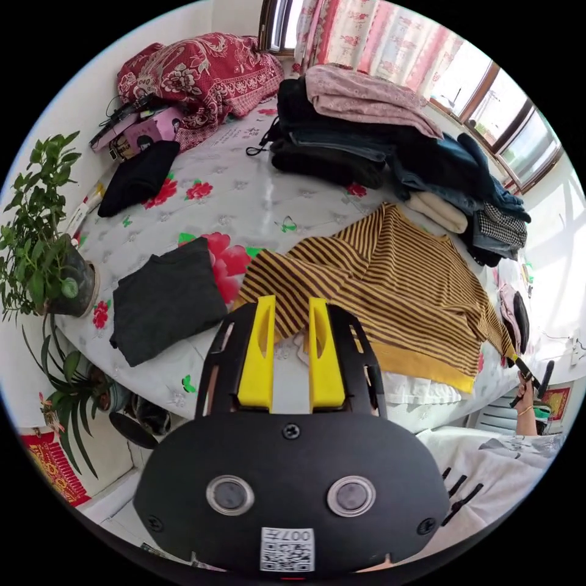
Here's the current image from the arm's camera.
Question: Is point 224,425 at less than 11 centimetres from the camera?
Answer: yes

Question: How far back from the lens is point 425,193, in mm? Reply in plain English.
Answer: The distance between the lens and point 425,193 is 444 millimetres.

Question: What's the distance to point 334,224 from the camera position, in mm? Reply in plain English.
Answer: Point 334,224 sits 464 millimetres from the camera.

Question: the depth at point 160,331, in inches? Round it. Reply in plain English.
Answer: Measured from the camera, point 160,331 is 11 inches away.

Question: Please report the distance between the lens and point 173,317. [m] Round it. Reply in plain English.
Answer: Point 173,317 has a depth from the camera of 0.29 metres.

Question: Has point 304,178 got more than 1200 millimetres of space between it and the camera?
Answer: no

